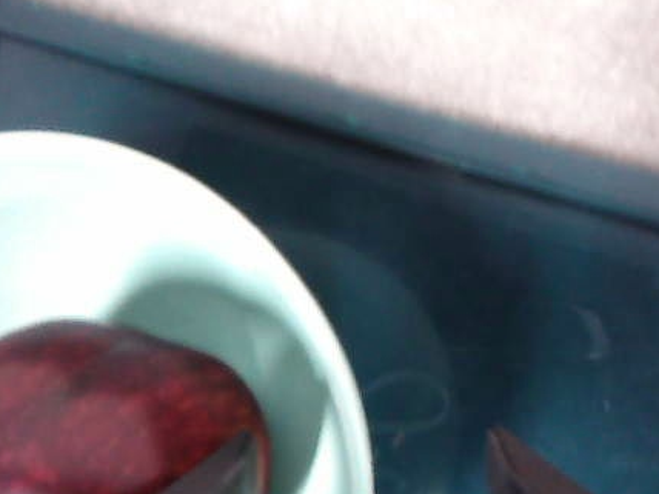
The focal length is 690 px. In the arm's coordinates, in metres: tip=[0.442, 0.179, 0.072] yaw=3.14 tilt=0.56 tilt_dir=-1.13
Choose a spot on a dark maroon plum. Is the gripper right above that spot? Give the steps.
Dark maroon plum: at (65, 460)
Where the gripper would land: (373, 454)
Offset right in the picture ≈ -0.042 m
Offset up in the picture ≈ 0.000 m
Picture right, in the arm's axes = (cos(yaw), sin(yaw)) = (cos(3.14), sin(3.14)) = (-1.000, 0.002)
Picture up, in the arm's axes = (-sin(yaw), cos(yaw)) = (-0.002, -1.000)
Move = offset right · picture right + offset up · picture up = -0.042 · (-1.000, 0.002) + 0.000 · (-0.002, -1.000) = (0.042, 0.000) m
Target = tip + move = (0.442, 0.179) + (0.042, 0.000) = (0.484, 0.179) m
Length of the move = √(0.042² + 0.000²) = 0.042 m
Lined up (within 0.02 m)? 0.042 ≥ 0.02, so no
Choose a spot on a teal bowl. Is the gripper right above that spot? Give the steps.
Teal bowl: at (16, 245)
Where the gripper would land: (373, 454)
Offset right in the picture ≈ -0.072 m
Offset up in the picture ≈ 0.039 m
Picture right, in the arm's axes = (cos(yaw), sin(yaw)) = (cos(3.14), sin(3.14)) = (-1.000, 0.002)
Picture up, in the arm's axes = (-sin(yaw), cos(yaw)) = (-0.002, -1.000)
Move = offset right · picture right + offset up · picture up = -0.072 · (-1.000, 0.002) + 0.039 · (-0.002, -1.000) = (0.072, -0.039) m
Target = tip + move = (0.442, 0.179) + (0.072, -0.039) = (0.514, 0.140) m
Length of the move = √(0.072² + (-0.039)²) = 0.082 m
Lined up (within 0.02 m)? 0.082 ≥ 0.02, so no
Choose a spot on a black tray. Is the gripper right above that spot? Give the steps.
Black tray: at (604, 382)
Where the gripper would land: (373, 454)
Offset right in the picture ≈ 0.041 m
Offset up in the picture ≈ 0.013 m
Picture right, in the arm's axes = (cos(yaw), sin(yaw)) = (cos(3.14), sin(3.14)) = (-1.000, 0.002)
Picture up, in the arm's axes = (-sin(yaw), cos(yaw)) = (-0.002, -1.000)
Move = offset right · picture right + offset up · picture up = 0.041 · (-1.000, 0.002) + 0.013 · (-0.002, -1.000) = (-0.041, -0.013) m
Target = tip + move = (0.442, 0.179) + (-0.041, -0.013) = (0.401, 0.166) m
Length of the move = √((-0.041)² + (-0.013)²) = 0.043 m
Lined up (within 0.02 m)? 0.043 ≥ 0.02, so no
